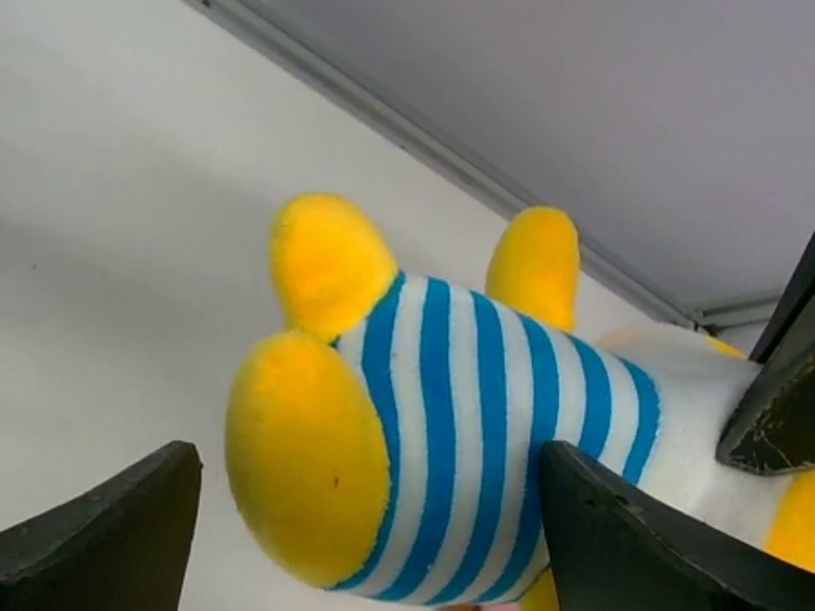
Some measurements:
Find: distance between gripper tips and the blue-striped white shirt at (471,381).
28 mm
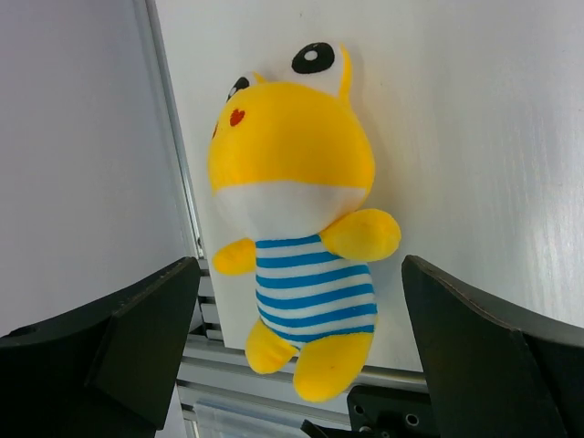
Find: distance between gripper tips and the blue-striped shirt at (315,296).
54 mm
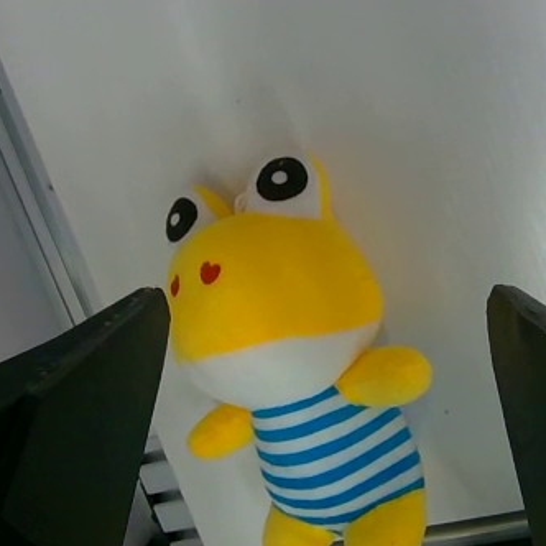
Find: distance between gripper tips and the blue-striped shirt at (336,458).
166 mm
